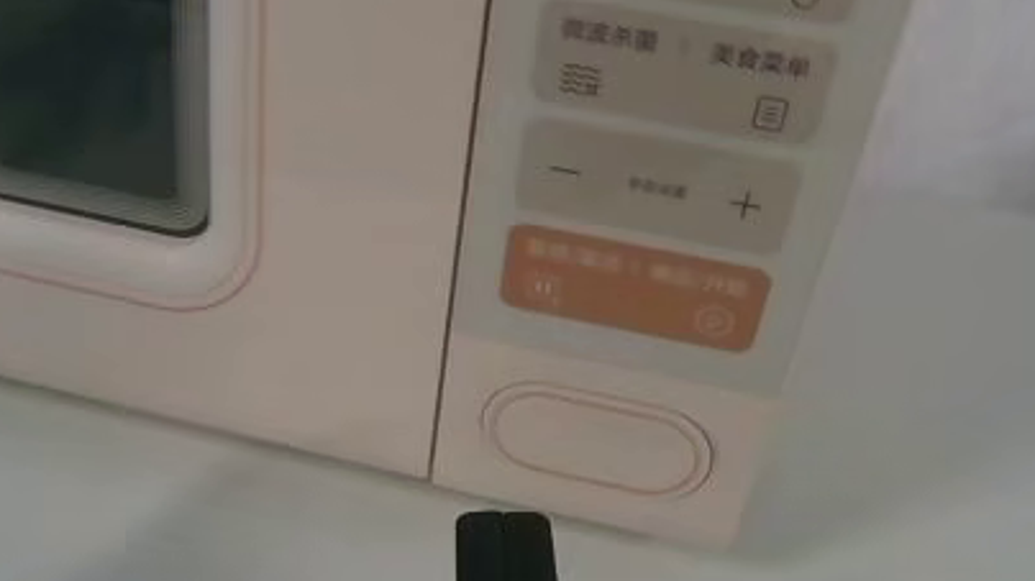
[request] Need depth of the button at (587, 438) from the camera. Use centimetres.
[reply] 24.9 cm
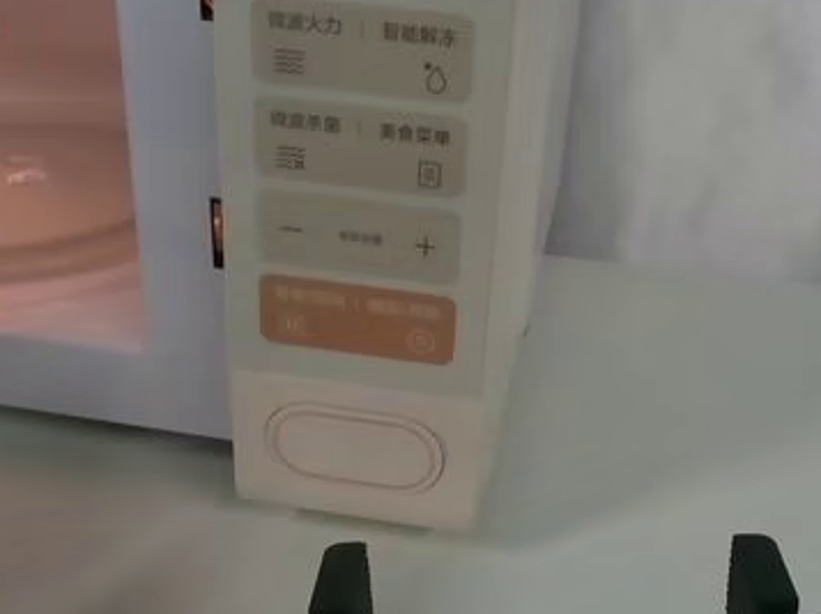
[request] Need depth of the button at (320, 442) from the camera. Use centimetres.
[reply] 28.4 cm
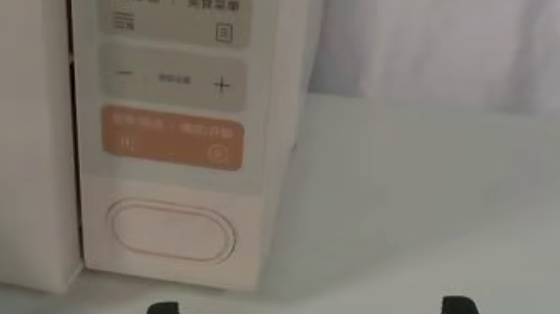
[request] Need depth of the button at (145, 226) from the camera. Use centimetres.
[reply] 28.3 cm
